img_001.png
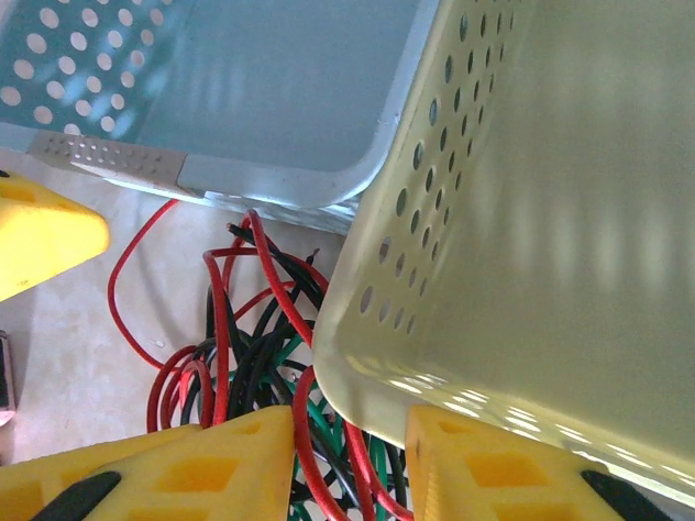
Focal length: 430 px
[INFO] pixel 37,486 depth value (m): 0.071
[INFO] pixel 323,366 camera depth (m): 0.104
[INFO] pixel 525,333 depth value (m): 0.167
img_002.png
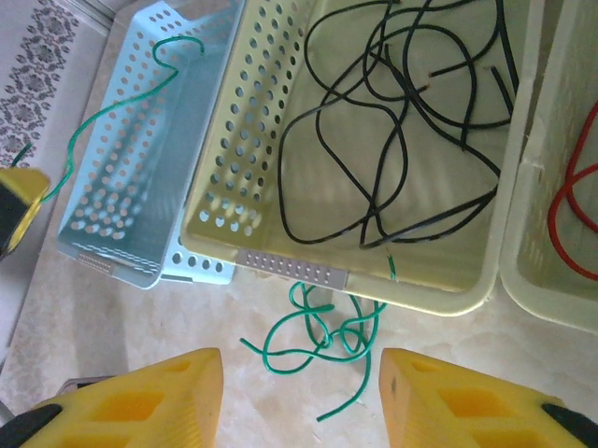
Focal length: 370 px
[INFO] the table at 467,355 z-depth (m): 0.218
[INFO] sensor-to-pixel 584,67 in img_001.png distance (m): 0.185
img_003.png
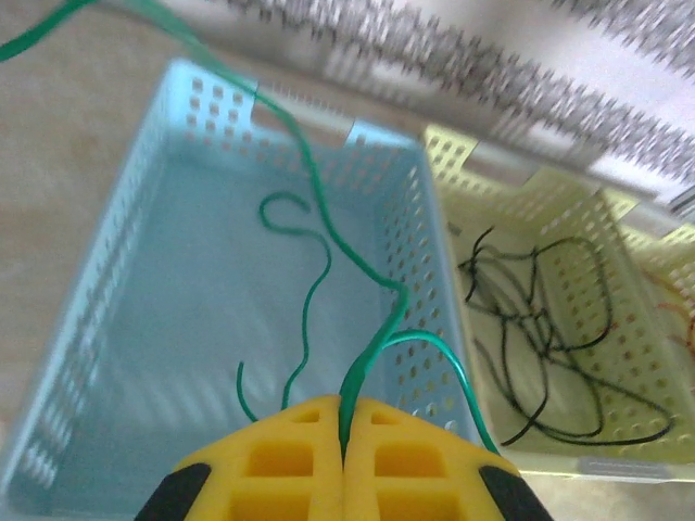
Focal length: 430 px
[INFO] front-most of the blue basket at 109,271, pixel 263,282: blue basket at 109,271
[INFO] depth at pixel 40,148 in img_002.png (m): 0.671
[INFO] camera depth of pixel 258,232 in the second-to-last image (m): 0.324
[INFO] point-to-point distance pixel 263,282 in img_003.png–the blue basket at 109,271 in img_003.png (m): 0.113
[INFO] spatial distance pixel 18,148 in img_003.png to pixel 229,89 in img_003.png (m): 0.155
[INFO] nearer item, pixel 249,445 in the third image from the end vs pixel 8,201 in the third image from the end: pixel 249,445 in the third image from the end
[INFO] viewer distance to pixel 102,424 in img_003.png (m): 0.231
